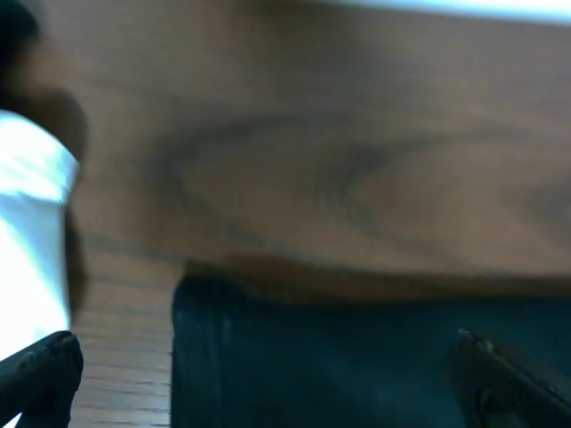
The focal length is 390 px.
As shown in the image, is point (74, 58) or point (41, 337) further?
point (74, 58)

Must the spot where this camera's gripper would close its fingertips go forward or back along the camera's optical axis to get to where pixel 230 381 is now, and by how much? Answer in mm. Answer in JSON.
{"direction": "forward", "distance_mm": 83}

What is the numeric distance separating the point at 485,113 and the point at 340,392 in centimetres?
15.8

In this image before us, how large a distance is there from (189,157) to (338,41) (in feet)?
0.321

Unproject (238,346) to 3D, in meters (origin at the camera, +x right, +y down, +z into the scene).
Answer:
(-0.022, 0.062, 0.180)

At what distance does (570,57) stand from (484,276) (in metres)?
0.127

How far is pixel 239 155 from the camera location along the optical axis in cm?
19.1

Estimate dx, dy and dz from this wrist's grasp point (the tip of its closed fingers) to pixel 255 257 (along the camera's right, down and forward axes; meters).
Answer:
(-0.009, -0.013, 0.090)

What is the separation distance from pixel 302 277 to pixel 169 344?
2.75 inches

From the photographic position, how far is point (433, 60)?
20.5cm

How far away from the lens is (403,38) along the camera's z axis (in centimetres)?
20.5

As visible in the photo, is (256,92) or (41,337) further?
(256,92)

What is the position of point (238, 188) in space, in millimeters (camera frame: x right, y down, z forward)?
(-23, -12, 189)

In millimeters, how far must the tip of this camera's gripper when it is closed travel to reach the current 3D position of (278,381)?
95

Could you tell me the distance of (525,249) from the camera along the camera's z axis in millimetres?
197

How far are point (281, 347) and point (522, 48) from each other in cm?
20.0

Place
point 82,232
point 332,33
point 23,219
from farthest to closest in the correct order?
1. point 332,33
2. point 82,232
3. point 23,219

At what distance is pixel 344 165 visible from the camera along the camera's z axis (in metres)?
0.194

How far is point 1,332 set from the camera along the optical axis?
0.145 m

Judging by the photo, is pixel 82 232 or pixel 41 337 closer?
pixel 41 337

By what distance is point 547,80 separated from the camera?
209 millimetres

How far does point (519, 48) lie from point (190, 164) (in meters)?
0.183

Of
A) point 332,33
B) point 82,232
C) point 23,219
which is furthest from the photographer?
point 332,33

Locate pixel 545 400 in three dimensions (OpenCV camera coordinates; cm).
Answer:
(4.4, 3.2, 6.7)

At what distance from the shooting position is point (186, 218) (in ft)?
0.606

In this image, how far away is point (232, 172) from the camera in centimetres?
18.9

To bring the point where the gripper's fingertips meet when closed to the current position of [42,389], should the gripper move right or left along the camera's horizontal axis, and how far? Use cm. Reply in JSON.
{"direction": "left", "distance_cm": 4.4}
